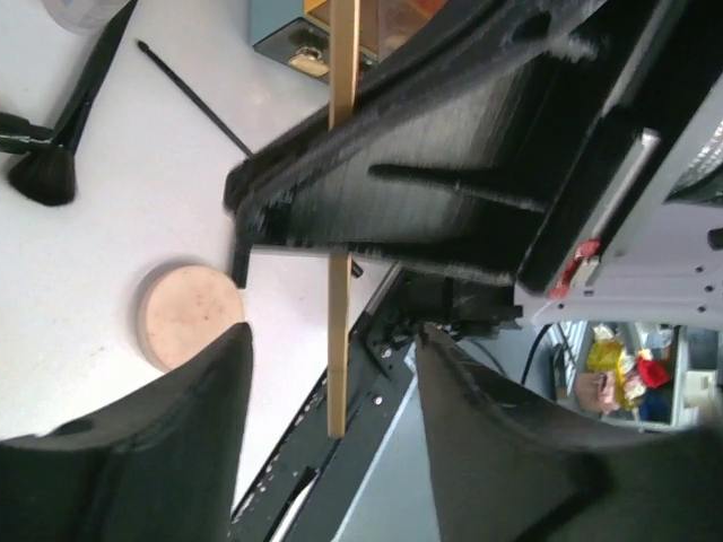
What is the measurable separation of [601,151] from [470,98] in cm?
3.5

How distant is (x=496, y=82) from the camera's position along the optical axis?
11.8 cm

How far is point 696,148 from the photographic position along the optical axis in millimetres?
123

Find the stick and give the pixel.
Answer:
(338, 340)

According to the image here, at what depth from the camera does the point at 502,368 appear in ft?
2.62

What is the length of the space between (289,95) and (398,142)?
0.40 m

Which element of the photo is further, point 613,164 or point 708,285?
point 708,285

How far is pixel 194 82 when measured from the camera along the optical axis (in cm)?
40.0

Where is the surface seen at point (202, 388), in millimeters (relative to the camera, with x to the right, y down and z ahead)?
(-30, 22, 90)

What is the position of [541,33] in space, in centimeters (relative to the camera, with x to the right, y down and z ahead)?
(3.9, -5.1, 10.6)

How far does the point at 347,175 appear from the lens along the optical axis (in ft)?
0.39

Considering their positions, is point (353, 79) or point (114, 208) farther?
point (114, 208)

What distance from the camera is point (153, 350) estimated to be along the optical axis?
347 mm

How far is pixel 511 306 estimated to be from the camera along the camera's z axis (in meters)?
0.49

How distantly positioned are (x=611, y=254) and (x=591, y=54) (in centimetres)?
5.4

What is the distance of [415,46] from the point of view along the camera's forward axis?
12.6 cm

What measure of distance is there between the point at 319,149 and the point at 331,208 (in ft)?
0.05

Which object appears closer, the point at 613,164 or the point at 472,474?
the point at 472,474
